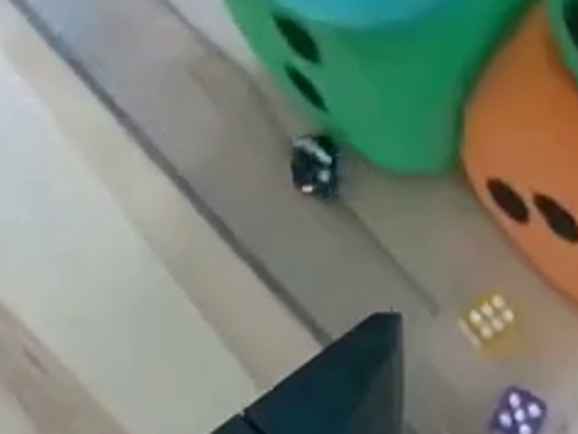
Q1. What depth would a depth sensor at the camera report for pixel (349, 184)? Measure in centimetres. Number only.
A1. 25.7

Q2. What depth would a depth sensor at the camera report for pixel (269, 140)? Measure in centimetres. Number only.
A2. 26.6

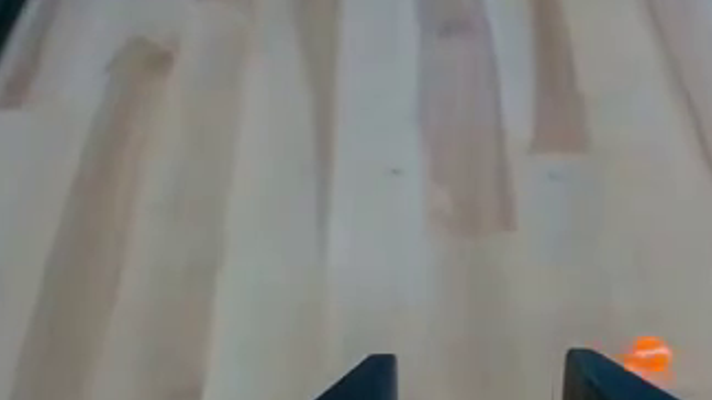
Q3. What depth would a depth sensor at the camera report for pixel (339, 352)? Measure in centimetres. Number only.
A3. 28.8

Q4. What depth would a depth sensor at the camera report for pixel (245, 64)? Measure in centimetres. Number only.
A4. 41.1

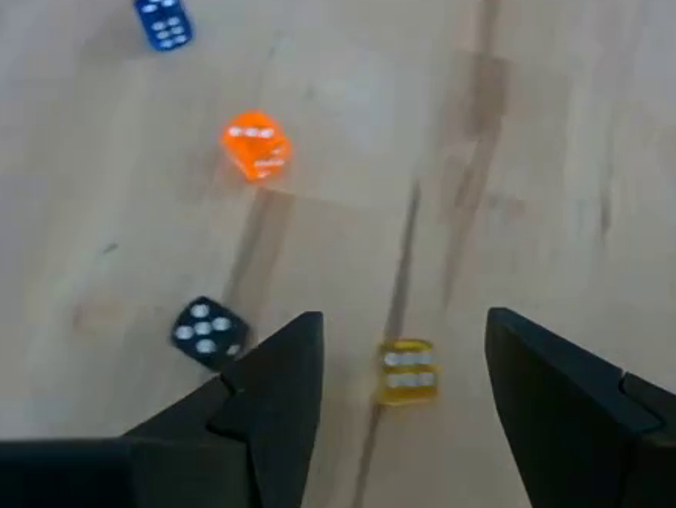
Q5. What depth would a depth sensor at the camera report for pixel (639, 356)? Measure in centimetres. Number only.
A5. 12.8

Q6. What depth would a depth sensor at the camera report for pixel (22, 389)? Measure in centimetres. Number only.
A6. 12.7

